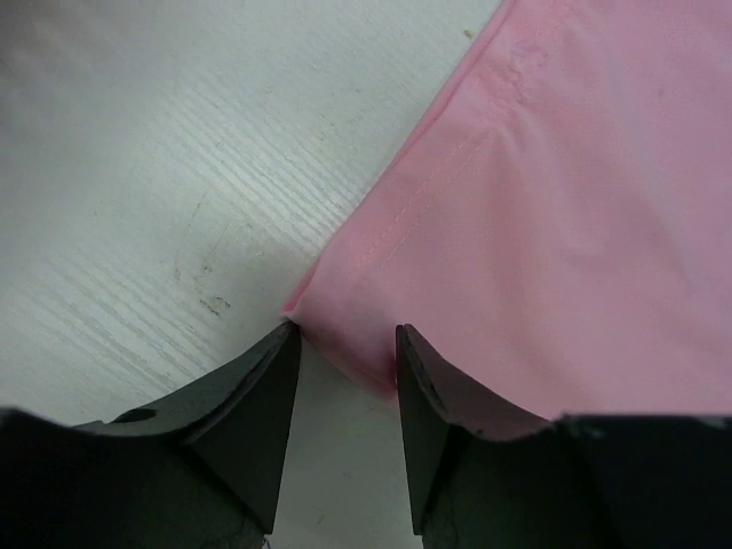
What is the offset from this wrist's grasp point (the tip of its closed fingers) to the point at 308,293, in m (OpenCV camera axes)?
(-0.014, -0.012, 0.005)

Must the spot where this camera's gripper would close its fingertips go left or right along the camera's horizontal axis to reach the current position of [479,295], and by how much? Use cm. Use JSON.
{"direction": "right", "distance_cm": 4.8}

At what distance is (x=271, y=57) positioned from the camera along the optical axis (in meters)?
0.150

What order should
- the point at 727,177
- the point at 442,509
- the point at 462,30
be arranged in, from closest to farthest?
the point at 442,509, the point at 462,30, the point at 727,177

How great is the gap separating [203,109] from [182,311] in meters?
0.067

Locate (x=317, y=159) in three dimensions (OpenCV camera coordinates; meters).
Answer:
(-0.016, -0.041, 0.153)

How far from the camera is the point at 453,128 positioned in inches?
6.33

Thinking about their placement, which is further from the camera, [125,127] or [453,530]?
[125,127]

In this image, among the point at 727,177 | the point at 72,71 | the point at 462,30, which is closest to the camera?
the point at 72,71

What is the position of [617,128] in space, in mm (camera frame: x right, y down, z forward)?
(98, -59, 173)

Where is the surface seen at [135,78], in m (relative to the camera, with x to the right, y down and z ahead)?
(-0.073, -0.064, 0.142)

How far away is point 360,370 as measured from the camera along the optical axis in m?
0.158

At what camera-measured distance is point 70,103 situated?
0.139 meters

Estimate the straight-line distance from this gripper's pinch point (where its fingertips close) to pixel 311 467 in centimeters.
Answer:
5.0

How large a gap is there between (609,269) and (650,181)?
0.129 ft

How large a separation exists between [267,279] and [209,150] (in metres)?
0.046

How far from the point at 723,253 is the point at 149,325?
0.223 meters

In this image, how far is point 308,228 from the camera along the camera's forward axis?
0.153m

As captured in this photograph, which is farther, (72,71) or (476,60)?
(476,60)

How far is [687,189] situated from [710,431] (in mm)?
187

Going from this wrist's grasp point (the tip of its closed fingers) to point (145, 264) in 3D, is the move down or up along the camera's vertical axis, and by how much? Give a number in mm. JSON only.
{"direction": "up", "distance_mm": 22}

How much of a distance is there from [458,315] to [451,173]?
51mm

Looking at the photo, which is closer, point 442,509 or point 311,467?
point 442,509

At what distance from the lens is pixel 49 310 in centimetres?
14.0

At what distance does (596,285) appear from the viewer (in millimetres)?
173

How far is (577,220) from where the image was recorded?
17.1 centimetres

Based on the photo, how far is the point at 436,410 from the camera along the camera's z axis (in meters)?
0.077
